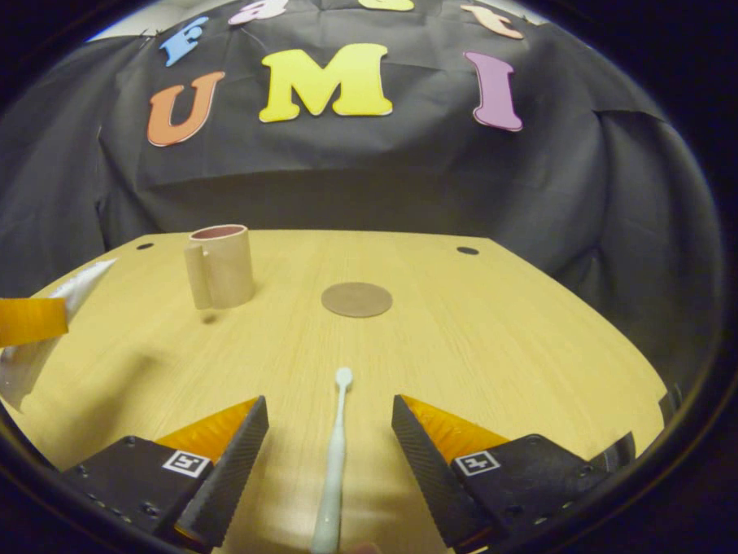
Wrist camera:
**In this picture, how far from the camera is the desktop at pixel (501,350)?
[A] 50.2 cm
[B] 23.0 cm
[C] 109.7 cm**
B

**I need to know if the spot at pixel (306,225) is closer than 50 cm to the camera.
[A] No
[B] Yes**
A

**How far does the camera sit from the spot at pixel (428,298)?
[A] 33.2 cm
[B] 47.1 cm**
A

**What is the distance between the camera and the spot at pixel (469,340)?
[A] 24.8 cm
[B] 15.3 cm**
A

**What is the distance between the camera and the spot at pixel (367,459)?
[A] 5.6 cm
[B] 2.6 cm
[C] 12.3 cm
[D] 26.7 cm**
C

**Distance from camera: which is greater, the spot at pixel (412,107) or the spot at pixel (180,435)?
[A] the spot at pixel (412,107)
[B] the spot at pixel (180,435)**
A

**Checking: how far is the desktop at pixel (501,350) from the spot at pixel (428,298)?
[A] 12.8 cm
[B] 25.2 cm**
A

